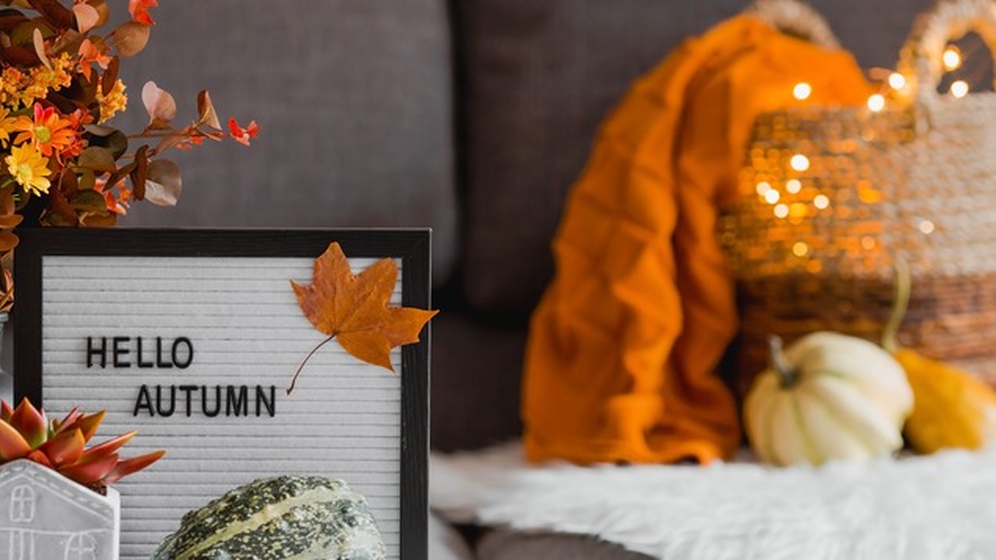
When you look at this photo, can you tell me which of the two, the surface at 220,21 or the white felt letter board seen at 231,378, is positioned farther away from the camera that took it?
It's the surface at 220,21.

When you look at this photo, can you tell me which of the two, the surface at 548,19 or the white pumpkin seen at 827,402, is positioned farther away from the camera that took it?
It's the surface at 548,19.

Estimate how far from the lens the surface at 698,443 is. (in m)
Around 2.268 meters.

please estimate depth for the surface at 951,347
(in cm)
The camera is 234.4 centimeters from the surface at 951,347.

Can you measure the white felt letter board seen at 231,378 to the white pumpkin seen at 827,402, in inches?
~38.3 inches

